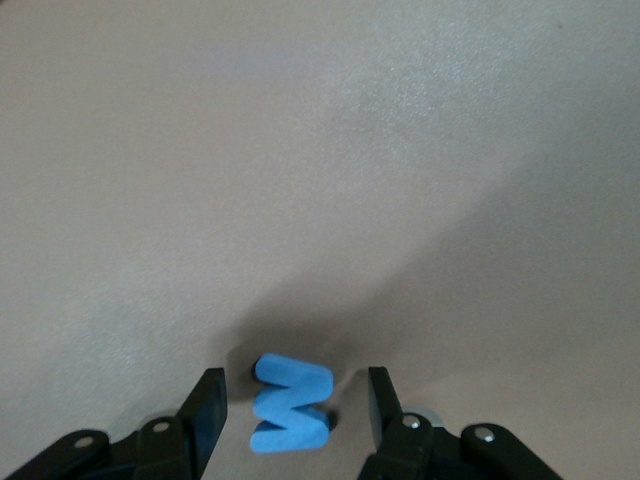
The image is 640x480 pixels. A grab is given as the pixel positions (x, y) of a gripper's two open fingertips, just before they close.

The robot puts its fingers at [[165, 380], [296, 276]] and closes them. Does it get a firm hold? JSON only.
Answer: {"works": false, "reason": "misses"}

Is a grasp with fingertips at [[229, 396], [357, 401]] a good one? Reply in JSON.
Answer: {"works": true}

